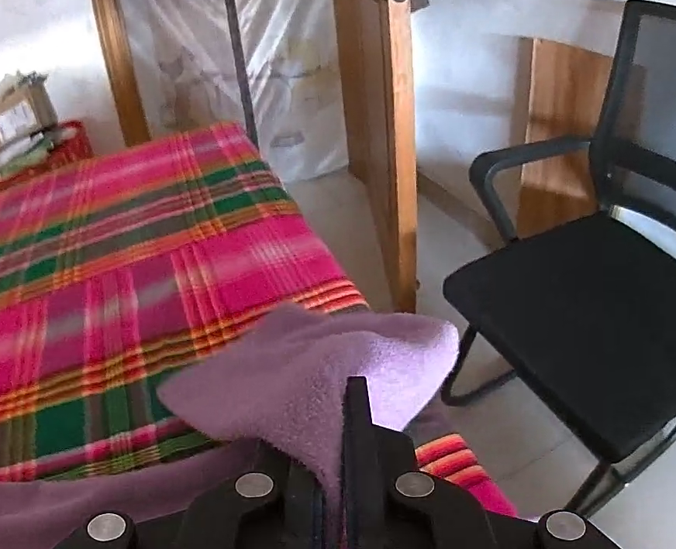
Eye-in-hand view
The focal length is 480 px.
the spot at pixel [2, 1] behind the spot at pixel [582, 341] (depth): 12.1 in
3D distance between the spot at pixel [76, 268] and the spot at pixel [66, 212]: 5.4 in
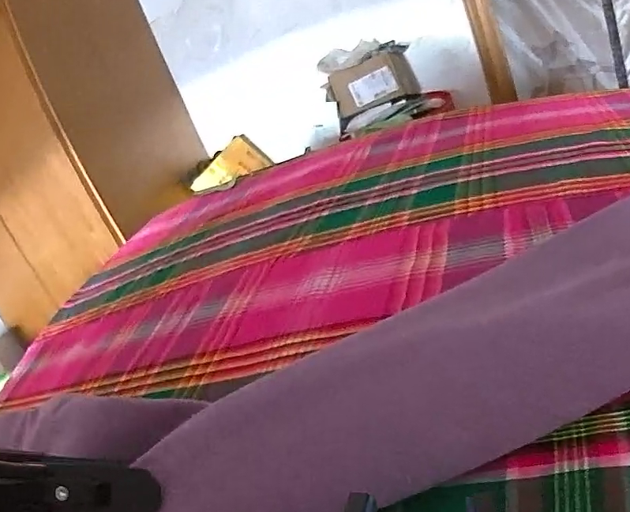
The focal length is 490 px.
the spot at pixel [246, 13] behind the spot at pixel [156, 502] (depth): 49.3 in
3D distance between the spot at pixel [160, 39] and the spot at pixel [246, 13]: 12.9 in
